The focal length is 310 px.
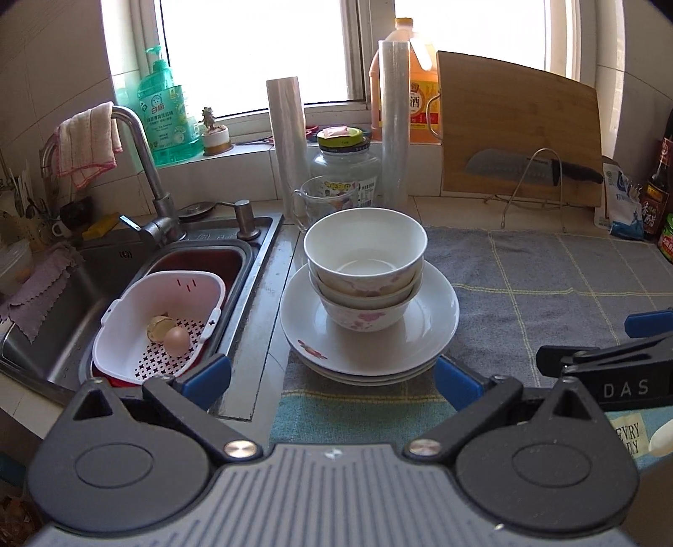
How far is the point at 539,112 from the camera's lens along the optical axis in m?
0.407

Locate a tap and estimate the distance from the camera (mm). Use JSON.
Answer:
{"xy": [143, 160], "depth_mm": 432}

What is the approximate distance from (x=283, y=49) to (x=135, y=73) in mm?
350

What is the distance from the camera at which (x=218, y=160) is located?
1.861 feet

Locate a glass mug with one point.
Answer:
(323, 201)

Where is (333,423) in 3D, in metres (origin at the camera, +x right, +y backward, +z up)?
(0.000, -0.260, -0.126)

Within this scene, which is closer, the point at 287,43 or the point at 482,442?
the point at 482,442

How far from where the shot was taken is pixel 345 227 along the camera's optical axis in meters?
0.311

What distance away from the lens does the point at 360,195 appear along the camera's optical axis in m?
0.481

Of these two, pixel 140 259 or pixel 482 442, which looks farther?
pixel 140 259

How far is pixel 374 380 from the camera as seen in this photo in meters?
0.251

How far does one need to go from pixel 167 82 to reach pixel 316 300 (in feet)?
1.868

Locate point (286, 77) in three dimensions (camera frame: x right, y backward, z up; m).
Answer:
(-0.071, -0.399, 0.311)

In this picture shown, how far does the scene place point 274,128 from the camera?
45.3 cm

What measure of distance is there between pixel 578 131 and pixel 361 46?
468 mm

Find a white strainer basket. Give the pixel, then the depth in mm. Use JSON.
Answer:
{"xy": [126, 337], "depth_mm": 408}

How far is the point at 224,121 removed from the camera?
62.3cm

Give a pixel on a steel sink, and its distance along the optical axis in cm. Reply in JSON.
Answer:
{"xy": [85, 277], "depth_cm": 61.9}

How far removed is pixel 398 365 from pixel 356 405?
5.4 cm

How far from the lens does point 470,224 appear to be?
0.497m
